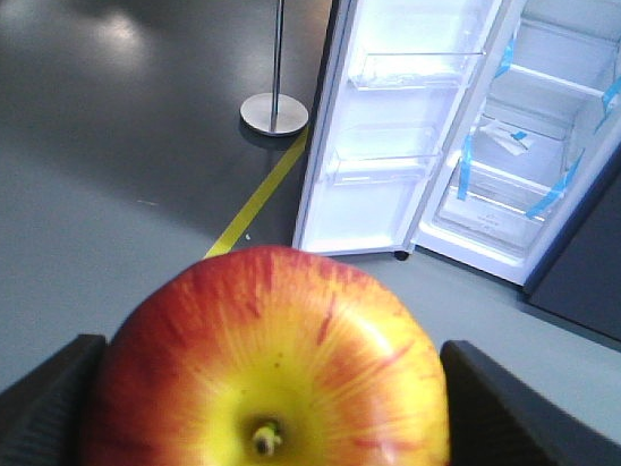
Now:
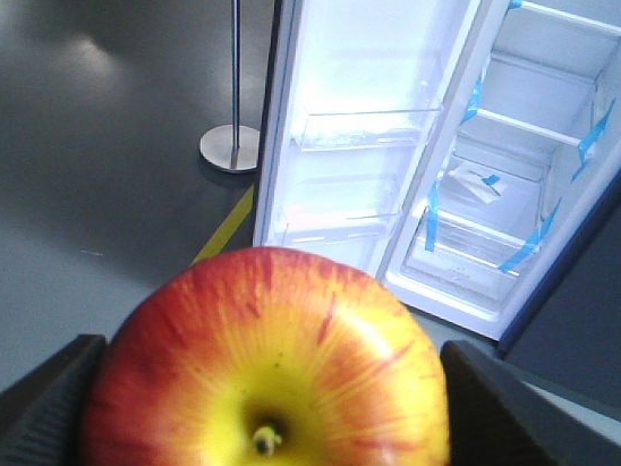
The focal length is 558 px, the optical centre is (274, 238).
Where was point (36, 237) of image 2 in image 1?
[96, 188]
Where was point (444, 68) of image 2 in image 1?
[486, 18]
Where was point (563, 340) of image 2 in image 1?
[584, 279]
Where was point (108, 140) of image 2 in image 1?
[155, 105]
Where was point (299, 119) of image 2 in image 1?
[358, 60]
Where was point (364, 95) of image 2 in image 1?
[413, 43]
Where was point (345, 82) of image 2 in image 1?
[397, 29]
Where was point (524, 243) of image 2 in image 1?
[549, 189]
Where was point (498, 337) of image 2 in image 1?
[522, 281]
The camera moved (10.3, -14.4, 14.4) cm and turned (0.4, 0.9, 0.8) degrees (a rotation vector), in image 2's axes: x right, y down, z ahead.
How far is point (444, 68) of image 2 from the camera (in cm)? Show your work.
In image 1: (486, 18)
Lens distortion: small
With the camera's turn undone = (486, 18) rotated by (-0.4, -0.9, -0.8) degrees = (472, 21)
Shift in y = 21 - 68 = -47 px
Pixels from centre = 21 - 238 = -217 px
Depth = (focal length * move down - pixels from centre * move ahead) / shift = (558 * (-14.4) - (-217) * 14.4) / (-47) = (-8035.2 - (-3124.8)) / (-47) = -4910.4 / (-47) = 104.5 cm
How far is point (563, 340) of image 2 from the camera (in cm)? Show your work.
In image 1: (584, 279)
Lens distortion: small
With the camera's turn undone = (584, 279) rotated by (-0.4, -0.9, -0.8) degrees = (573, 278)
Shift in y = 278 - 340 = -62 px
Pixels from centre = 278 - 238 = 40 px
Depth = (focal length * move down - pixels from centre * move ahead) / shift = (558 * (-14.4) - 40 * 14.4) / (-62) = (-8035.2 - 576) / (-62) = -8611.2 / (-62) = 138.9 cm
